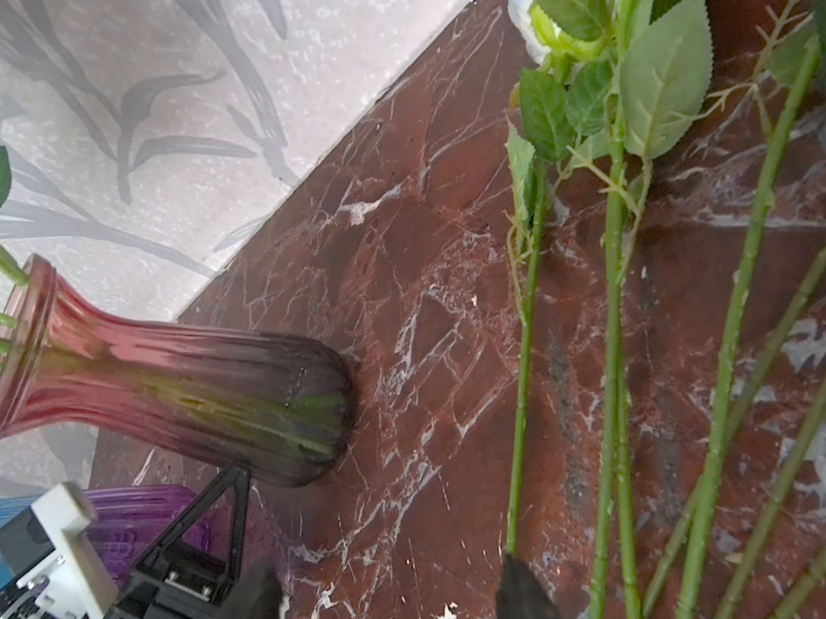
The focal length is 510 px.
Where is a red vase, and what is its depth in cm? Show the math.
Position in the image: (217, 394)
Opposite edges: (8, 352), (342, 453)
Size in pixels = sqrt((342 - 8)^2 + (453 - 352)^2) = 349 px
Real size ≈ 21.6 cm
Depth = focal length * real size / size in pixels = 510 * 21.6 / 349 = 31.6 cm
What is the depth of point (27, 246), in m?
0.650
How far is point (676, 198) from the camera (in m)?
0.251
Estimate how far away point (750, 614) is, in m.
0.186
